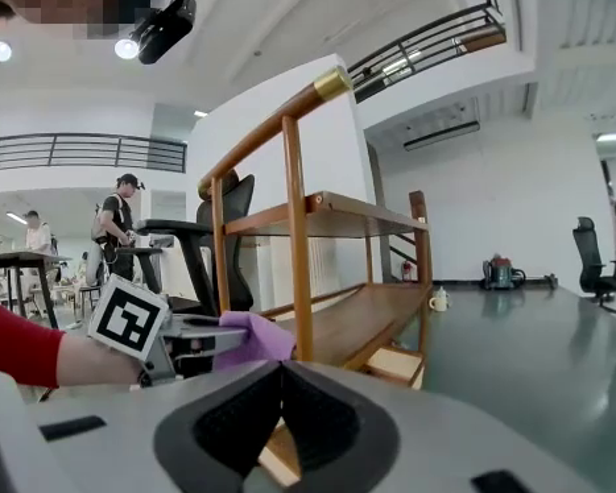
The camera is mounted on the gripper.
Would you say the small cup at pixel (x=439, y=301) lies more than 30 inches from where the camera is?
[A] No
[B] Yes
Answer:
[B] Yes
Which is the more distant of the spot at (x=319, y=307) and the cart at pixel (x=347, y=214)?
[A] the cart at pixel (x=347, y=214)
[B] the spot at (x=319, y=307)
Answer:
[B] the spot at (x=319, y=307)
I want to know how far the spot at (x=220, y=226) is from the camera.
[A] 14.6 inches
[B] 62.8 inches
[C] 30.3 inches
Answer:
[A] 14.6 inches
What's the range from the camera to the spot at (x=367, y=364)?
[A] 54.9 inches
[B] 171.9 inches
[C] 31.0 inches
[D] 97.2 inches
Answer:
[C] 31.0 inches
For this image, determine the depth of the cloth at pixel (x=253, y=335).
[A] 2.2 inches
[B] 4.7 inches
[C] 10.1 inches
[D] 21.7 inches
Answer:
[C] 10.1 inches
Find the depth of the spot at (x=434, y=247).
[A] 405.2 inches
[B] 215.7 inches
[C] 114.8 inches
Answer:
[C] 114.8 inches
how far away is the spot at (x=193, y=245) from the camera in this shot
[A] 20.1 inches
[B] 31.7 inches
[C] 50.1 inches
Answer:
[A] 20.1 inches
